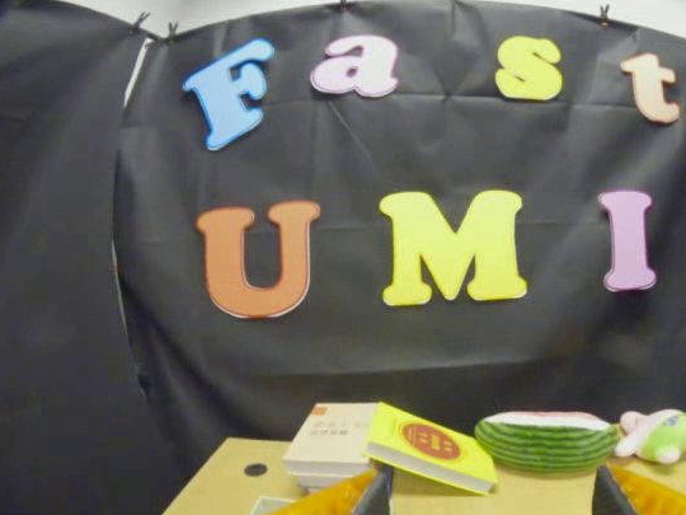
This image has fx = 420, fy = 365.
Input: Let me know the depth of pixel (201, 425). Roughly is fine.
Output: 1085 millimeters
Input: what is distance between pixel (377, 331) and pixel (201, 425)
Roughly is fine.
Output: 625 millimeters
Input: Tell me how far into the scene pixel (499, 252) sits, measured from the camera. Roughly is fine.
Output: 956 millimeters
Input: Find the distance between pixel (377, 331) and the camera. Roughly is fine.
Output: 999 millimeters
